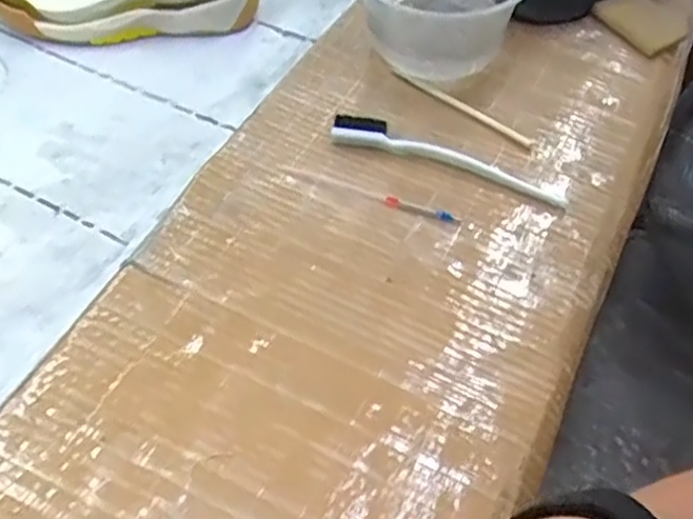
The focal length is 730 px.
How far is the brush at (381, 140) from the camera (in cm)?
50.6
